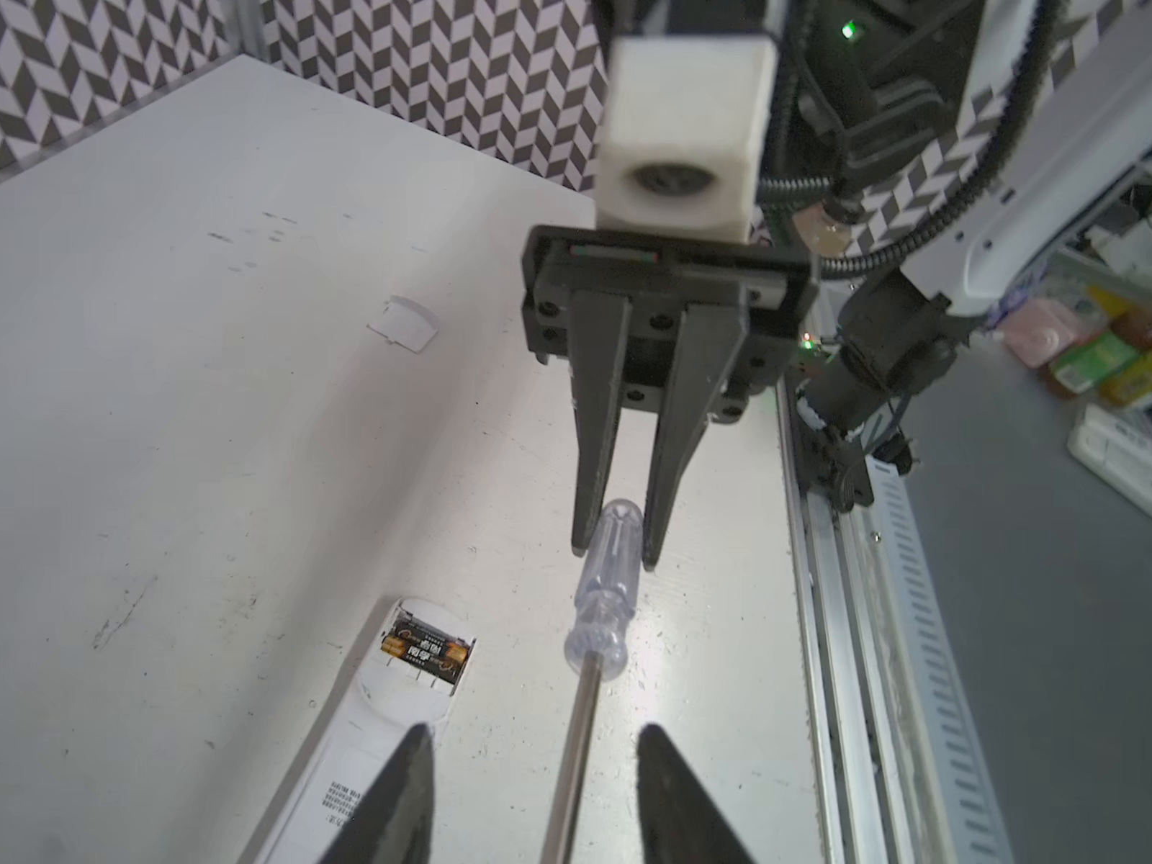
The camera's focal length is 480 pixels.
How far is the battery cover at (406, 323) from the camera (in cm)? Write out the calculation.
Real size ~ 5.1 cm
Endpoints: (385, 308), (430, 341)
Size in pixels = sqrt((430 - 385)**2 + (341 - 308)**2) = 56 px
Depth = focal length * real size / size in pixels = 480 * 5.1 / 56 = 43.7 cm
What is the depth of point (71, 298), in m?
0.360
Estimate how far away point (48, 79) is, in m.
0.424
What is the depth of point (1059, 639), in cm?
40.4
